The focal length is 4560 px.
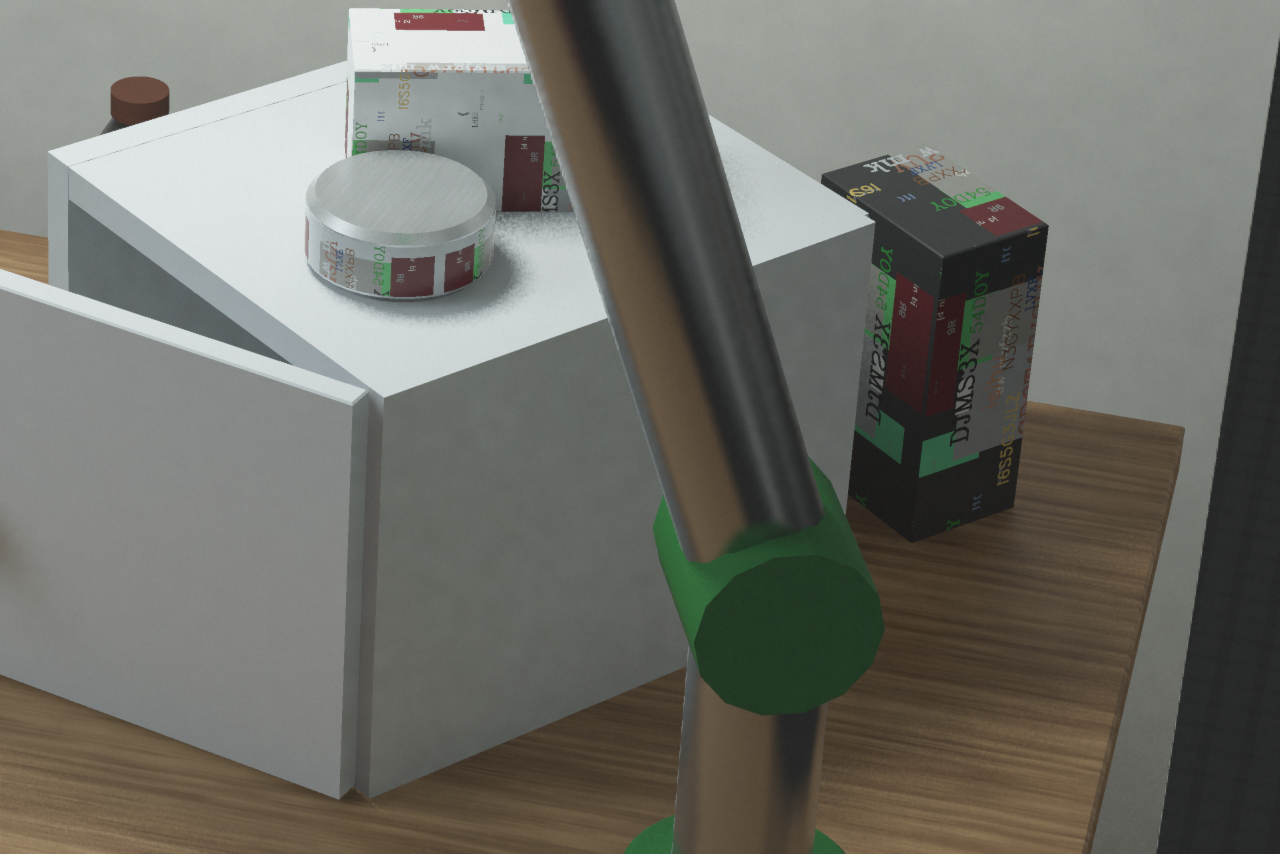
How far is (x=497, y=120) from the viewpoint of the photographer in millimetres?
2072

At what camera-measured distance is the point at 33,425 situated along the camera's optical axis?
2.04 m

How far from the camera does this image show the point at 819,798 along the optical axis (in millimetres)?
2085

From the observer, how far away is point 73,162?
2112 millimetres

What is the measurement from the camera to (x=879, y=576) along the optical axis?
2245 mm

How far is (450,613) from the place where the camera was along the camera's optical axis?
2042 mm

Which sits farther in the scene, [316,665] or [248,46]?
[248,46]

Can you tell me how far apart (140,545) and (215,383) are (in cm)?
10.5

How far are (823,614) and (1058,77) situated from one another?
30.20 inches

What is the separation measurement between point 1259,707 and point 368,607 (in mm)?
1921

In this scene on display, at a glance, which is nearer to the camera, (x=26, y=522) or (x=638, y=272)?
(x=638, y=272)

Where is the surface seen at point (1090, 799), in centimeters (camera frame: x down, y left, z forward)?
(17.1, -20.7, 209.7)

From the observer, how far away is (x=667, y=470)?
1.84m

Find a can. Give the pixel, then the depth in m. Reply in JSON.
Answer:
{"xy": [399, 225], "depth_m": 2.010}

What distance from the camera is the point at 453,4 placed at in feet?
8.59

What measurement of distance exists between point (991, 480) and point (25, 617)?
49.9 cm

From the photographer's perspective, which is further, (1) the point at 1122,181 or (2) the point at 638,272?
(1) the point at 1122,181

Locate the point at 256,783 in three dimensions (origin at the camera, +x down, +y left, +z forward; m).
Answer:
(0.162, 0.174, 2.068)
